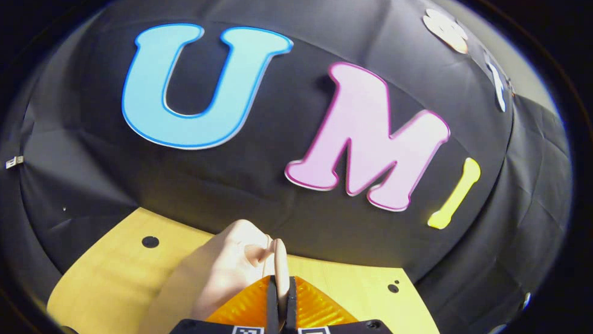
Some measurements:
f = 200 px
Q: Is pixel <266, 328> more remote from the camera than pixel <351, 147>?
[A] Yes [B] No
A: [B]
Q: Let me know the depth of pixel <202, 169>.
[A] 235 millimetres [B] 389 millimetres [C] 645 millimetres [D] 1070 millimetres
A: [B]
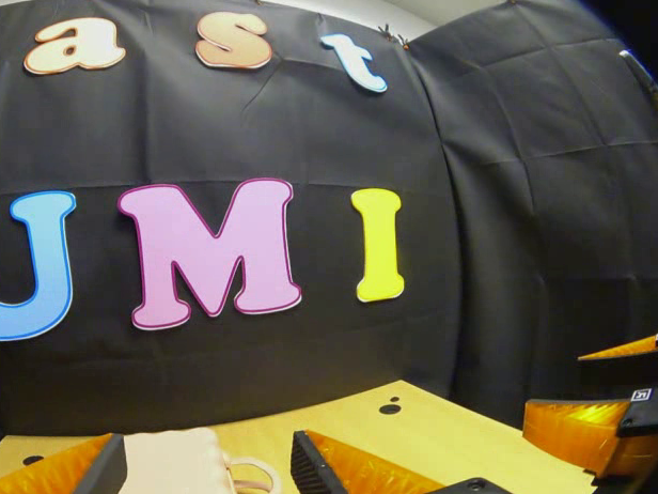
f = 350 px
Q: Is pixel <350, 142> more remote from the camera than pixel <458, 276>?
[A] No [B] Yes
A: [A]
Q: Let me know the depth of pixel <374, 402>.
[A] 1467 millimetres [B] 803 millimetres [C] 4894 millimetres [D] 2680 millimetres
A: [B]
